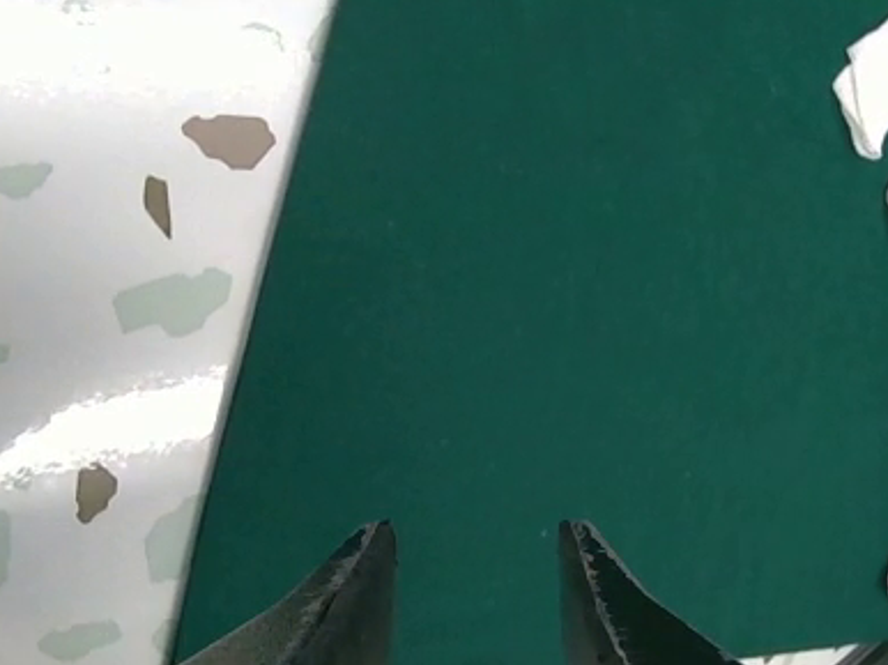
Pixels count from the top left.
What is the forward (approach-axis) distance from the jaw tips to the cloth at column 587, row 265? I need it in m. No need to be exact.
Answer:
0.13 m.
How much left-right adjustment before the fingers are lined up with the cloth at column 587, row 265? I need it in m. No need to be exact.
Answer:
Right by 0.03 m.
